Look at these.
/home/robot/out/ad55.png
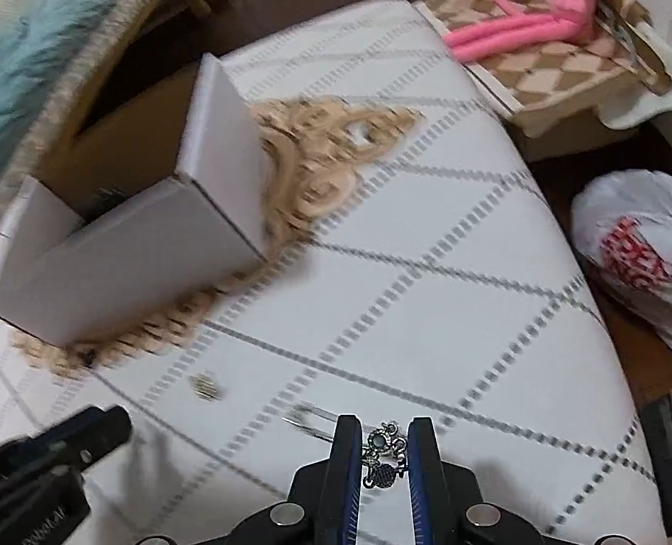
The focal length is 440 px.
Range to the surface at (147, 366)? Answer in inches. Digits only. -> 8.8
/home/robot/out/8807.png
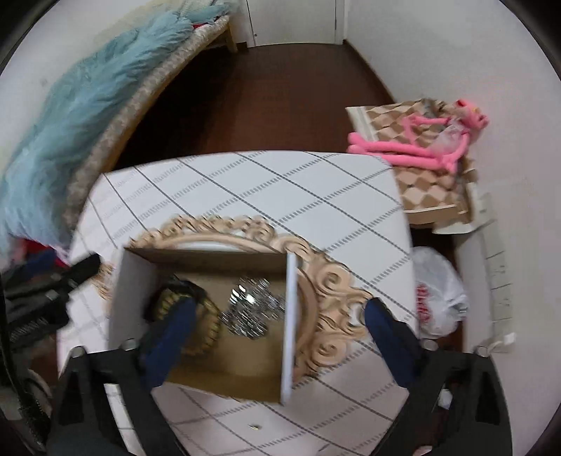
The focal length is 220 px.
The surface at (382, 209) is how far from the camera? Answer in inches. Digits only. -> 9.7
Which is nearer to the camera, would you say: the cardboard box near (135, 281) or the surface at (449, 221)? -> cardboard box near (135, 281)
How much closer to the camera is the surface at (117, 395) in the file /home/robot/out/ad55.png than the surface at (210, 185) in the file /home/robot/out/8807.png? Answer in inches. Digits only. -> 2.4
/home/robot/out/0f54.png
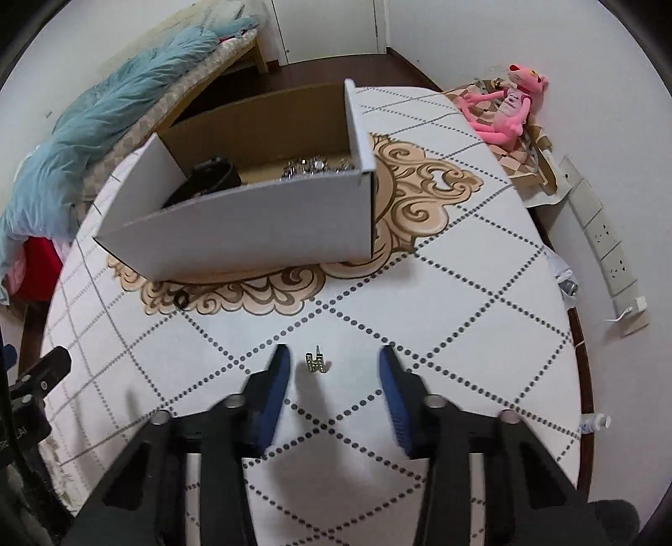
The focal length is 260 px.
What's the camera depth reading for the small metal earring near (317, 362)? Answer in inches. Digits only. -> 5.3
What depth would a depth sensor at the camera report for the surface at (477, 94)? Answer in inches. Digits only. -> 22.4
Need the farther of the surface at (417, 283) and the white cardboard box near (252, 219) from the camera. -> surface at (417, 283)
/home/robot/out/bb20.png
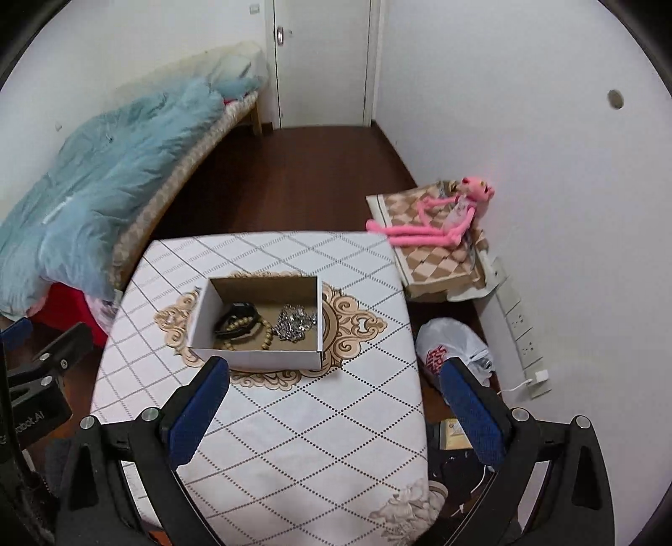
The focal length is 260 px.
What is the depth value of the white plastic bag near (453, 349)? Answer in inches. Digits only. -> 26.3
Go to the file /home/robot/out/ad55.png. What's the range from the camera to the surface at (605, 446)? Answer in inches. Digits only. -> 4.9
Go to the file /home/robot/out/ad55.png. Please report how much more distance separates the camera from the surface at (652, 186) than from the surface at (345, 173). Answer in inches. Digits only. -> 9.5
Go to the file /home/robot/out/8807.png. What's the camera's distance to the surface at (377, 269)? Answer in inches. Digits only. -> 8.7
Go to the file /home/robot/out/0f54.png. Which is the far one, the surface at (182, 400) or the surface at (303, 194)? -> surface at (182, 400)
